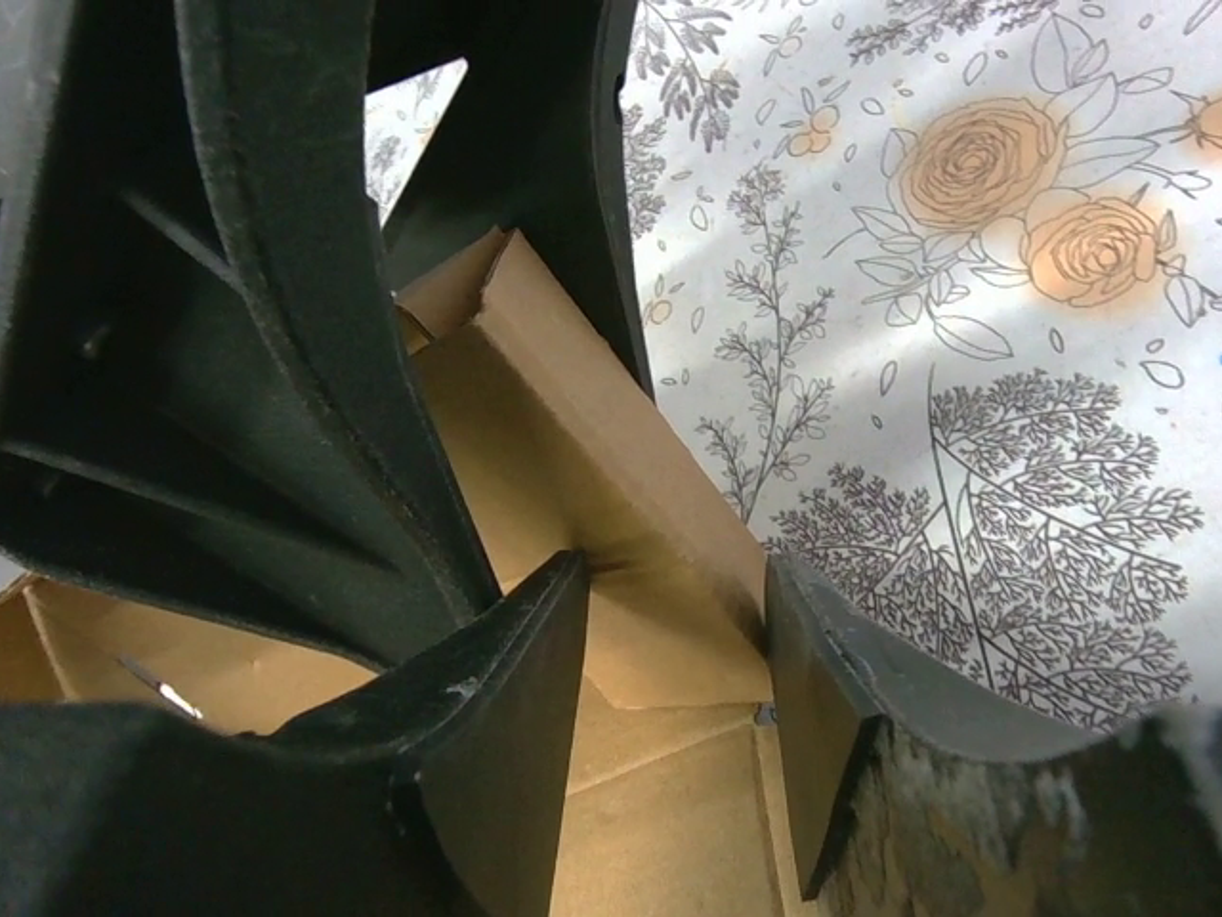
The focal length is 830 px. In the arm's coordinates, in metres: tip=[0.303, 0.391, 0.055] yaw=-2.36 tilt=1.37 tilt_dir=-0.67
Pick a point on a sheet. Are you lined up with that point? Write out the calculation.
Sheet: at (606, 459)
Spot straight below the gripper: (673, 569)
Offset right in the image ≈ 0.001 m
Offset up in the image ≈ 0.012 m
Image right, in the arm's axes = (cos(yaw), sin(yaw)) = (cos(-2.36), sin(-2.36)) = (-0.710, -0.704)
Image up, in the arm's axes = (-sin(yaw), cos(yaw)) = (0.704, -0.710)
Move = offset right × image right + offset up × image up = 0.001 × (-0.710, -0.704) + 0.012 × (0.704, -0.710) = (0.008, -0.009) m
Target = tip + move = (0.303, 0.391) + (0.008, -0.009) = (0.311, 0.382) m
Length of the move = √(0.008² + (-0.009)²) = 0.012 m
Lined up (within 0.02 m)? 0.012 < 0.02, so yes
